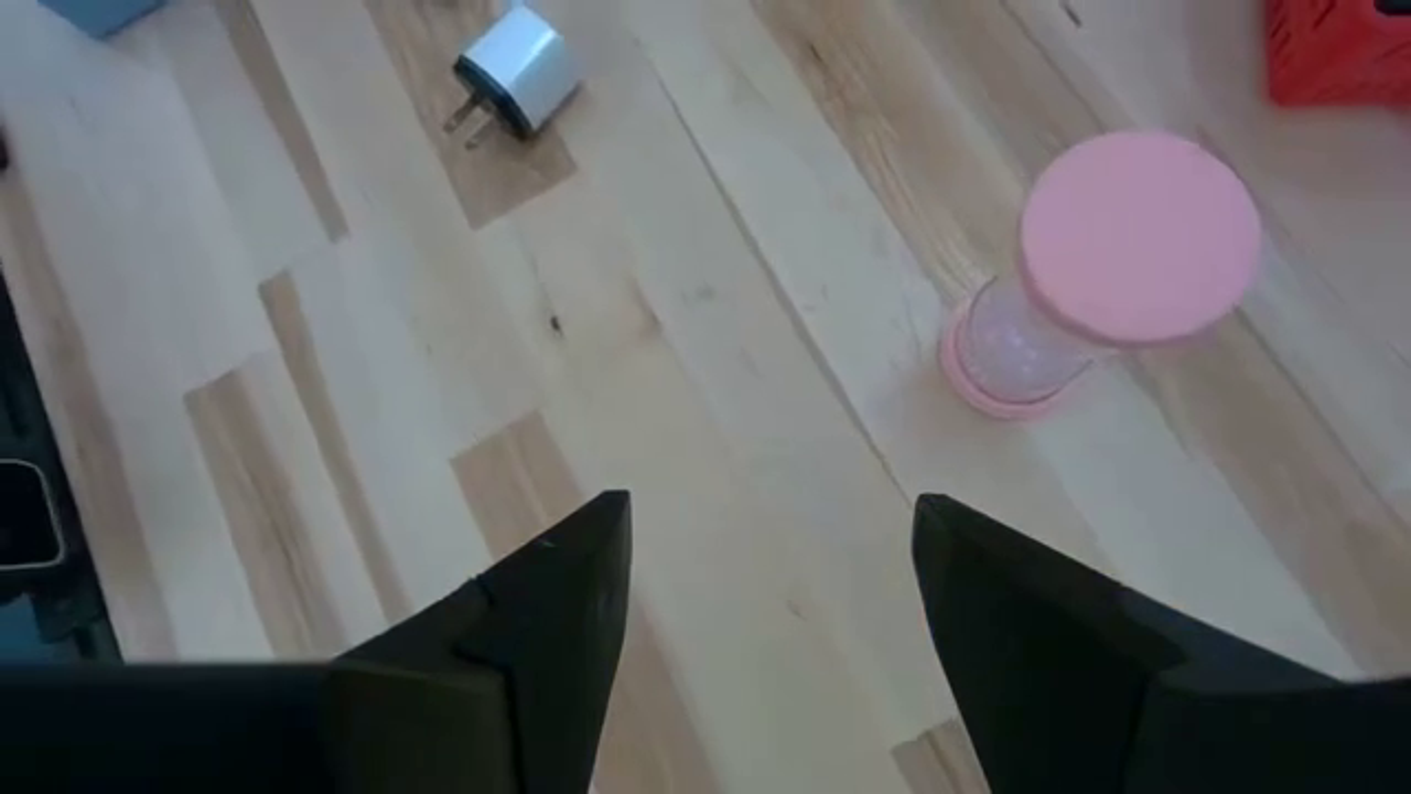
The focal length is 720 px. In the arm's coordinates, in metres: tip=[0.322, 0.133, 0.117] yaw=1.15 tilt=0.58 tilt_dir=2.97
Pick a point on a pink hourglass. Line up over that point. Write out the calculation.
Pink hourglass: pixel (1103, 263)
Going straight down, the gripper lands at: (800, 533)
Gap right in the image ≈ 0.062 m
Gap up in the image ≈ 0.051 m
Image right, in the arm's axes = (cos(yaw), sin(yaw)) = (cos(1.15), sin(1.15)) = (0.408, 0.913)
Image up, in the arm's axes = (-sin(yaw), cos(yaw)) = (-0.913, 0.408)
Move = gap right × image right + gap up × image up = 0.062 × (0.408, 0.913) + 0.051 × (-0.913, 0.408) = (-0.021, 0.077) m
Goal = tip + move = (0.322, 0.133) + (-0.021, 0.077) = (0.301, 0.210) m
Distance to move = √((-0.021)² + 0.077²) = 0.080 m
Lined up to begin with (within 0.02 m)? 0.080 ≥ 0.02, so no
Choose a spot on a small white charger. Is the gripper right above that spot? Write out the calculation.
Small white charger: pixel (512, 71)
Going straight down, the gripper lands at: (800, 533)
Gap right in the image ≈ -0.095 m
Gap up in the image ≈ 0.157 m
Image right, in the arm's axes = (cos(yaw), sin(yaw)) = (cos(1.15), sin(1.15)) = (0.408, 0.913)
Image up, in the arm's axes = (-sin(yaw), cos(yaw)) = (-0.913, 0.408)
Move = gap right × image right + gap up × image up = -0.095 × (0.408, 0.913) + 0.157 × (-0.913, 0.408) = (-0.182, -0.023) m
Goal = tip + move = (0.322, 0.133) + (-0.182, -0.023) = (0.140, 0.110) m
Distance to move = √((-0.182)² + (-0.023)²) = 0.183 m
Lined up (within 0.02 m)? 0.183 ≥ 0.02, so no
